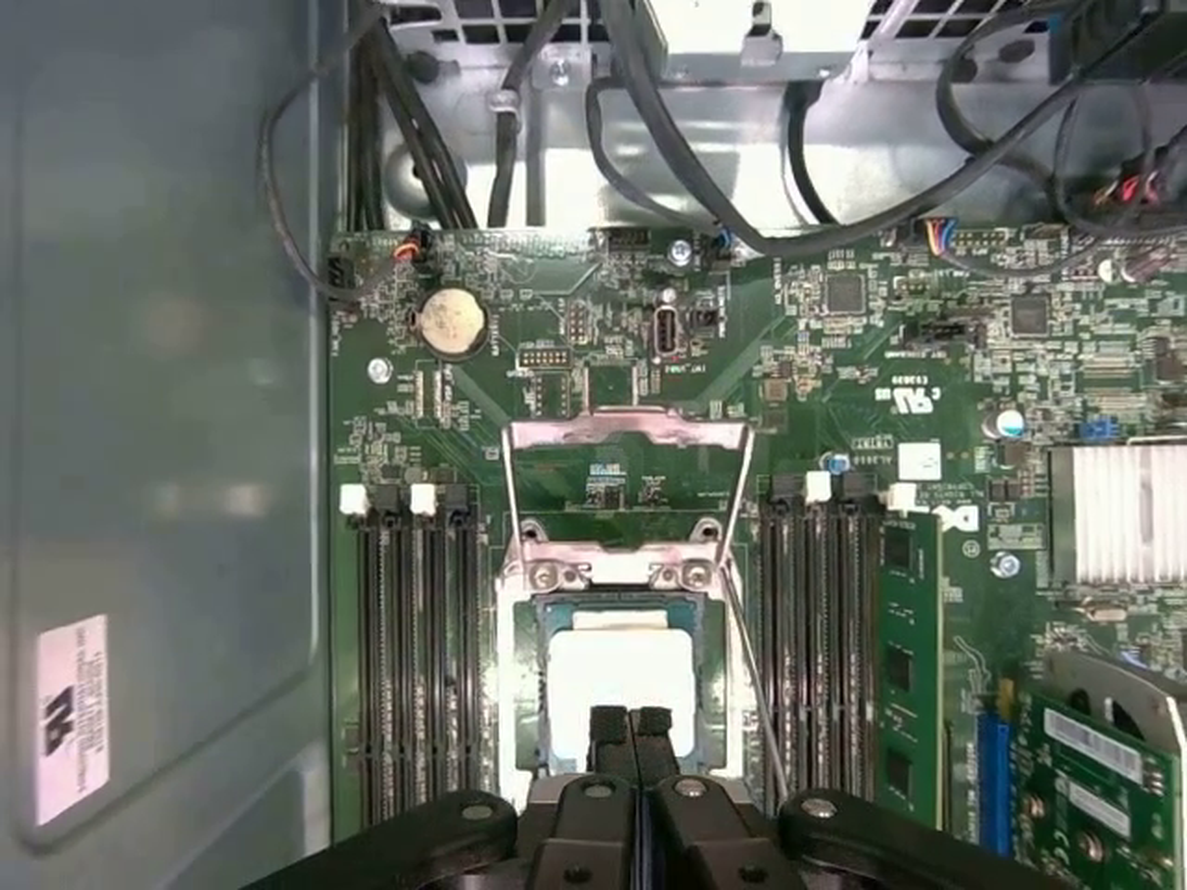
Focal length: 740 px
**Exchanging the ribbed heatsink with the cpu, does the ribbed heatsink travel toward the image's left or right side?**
left

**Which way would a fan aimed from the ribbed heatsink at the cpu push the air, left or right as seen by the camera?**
left

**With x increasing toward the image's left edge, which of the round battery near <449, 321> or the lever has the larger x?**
the round battery

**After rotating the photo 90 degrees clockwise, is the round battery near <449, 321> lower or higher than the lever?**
higher

